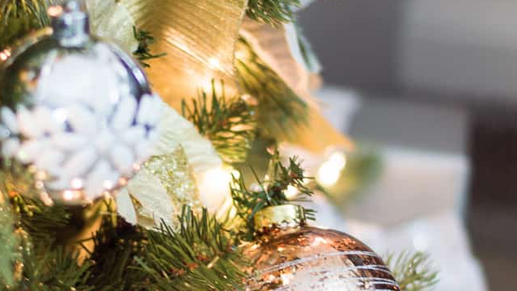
<question>distance camera the mirrored silver ornament at pixel 72,112</question>
<answer>525 millimeters.</answer>
